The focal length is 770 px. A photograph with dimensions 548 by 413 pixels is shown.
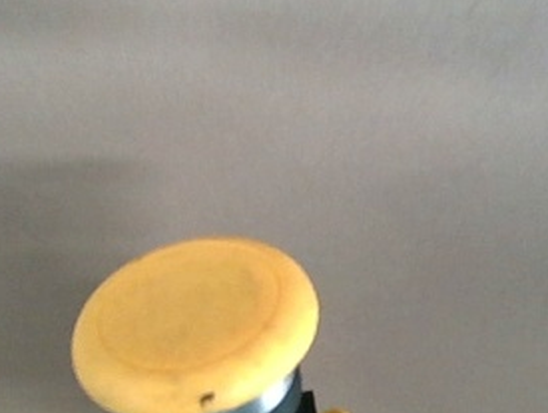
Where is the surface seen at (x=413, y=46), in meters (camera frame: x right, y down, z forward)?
(0.036, -0.041, 0.200)

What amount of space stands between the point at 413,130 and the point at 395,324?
59 mm

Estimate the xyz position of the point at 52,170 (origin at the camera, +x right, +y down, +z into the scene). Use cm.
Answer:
(-5.7, -0.9, 20.1)

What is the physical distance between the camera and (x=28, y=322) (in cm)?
21.5

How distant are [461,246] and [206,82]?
87mm

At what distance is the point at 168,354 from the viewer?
0.11m

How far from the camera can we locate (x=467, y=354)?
23.6 cm

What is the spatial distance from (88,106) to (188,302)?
0.09 metres

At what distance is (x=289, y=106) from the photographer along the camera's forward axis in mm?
202

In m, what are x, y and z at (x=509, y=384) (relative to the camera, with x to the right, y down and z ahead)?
(0.075, 0.056, 0.242)

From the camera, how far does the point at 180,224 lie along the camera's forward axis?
210 mm

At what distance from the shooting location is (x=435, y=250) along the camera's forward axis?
222 millimetres

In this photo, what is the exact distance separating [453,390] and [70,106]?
0.467ft

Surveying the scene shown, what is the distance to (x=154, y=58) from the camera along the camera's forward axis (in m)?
0.19

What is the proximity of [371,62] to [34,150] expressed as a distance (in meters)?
0.09

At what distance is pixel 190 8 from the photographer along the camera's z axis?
191 millimetres

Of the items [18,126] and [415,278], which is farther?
[415,278]

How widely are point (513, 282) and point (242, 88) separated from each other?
0.328 feet

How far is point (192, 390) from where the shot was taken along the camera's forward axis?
0.353 feet
